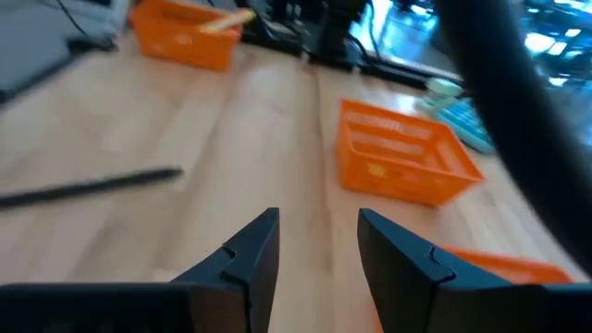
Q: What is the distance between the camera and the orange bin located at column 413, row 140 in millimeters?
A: 396
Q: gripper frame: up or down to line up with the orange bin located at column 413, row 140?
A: down
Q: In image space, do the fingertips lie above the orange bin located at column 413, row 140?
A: no
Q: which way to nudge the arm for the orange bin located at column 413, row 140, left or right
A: right
